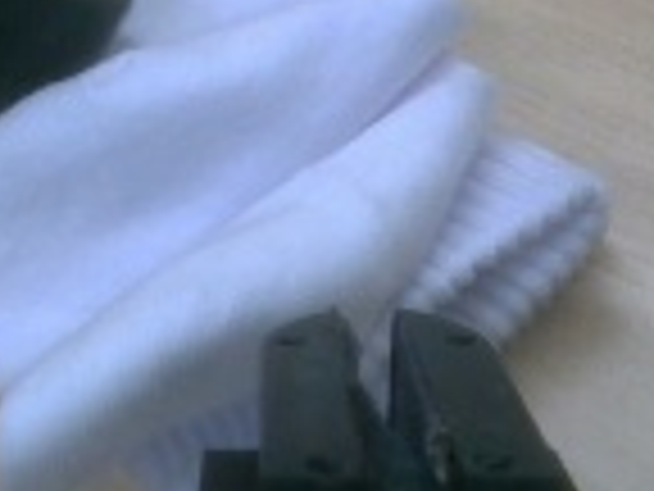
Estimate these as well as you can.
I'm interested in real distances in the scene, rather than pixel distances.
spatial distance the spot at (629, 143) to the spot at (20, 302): 9 cm
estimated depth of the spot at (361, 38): 13 cm
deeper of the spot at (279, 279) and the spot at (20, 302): the spot at (20, 302)
